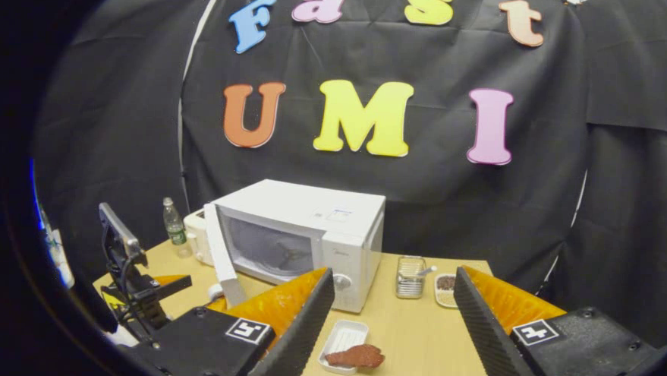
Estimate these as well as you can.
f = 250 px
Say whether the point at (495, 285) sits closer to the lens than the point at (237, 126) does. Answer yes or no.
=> yes
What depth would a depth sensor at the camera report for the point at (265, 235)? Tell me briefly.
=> 76.4 centimeters or so.
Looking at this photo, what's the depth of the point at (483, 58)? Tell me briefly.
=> It's 62.3 centimeters away.
